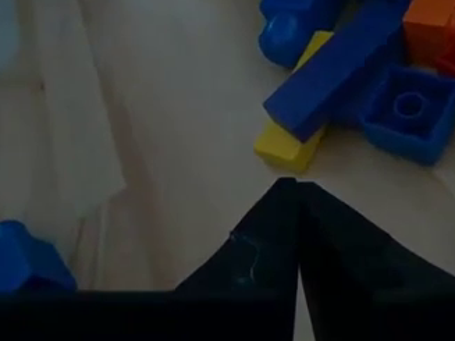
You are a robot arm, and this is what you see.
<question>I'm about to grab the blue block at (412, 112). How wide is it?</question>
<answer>0.04 m</answer>
